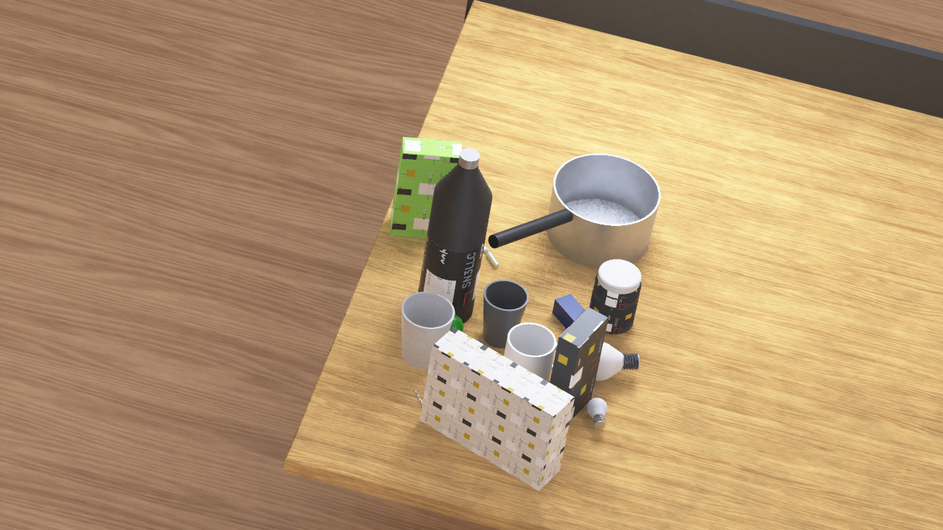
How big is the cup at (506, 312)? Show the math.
Physical size ~ 9.9 cm
Opposite edges: (506, 280), (506, 345)
Size in pixels = 345 - 280 = 65 px
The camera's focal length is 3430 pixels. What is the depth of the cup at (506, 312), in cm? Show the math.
Depth = focal length * physical size / size in pixels = 3430 * 9.9 / 65 = 522.4 cm
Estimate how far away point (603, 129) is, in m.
5.624
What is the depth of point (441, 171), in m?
5.279
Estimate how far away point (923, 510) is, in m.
5.069
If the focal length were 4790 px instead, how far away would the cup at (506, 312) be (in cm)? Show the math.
Depth = focal length * physical size / size in pixels = 4790 * 9.9 / 65 = 729.6 cm
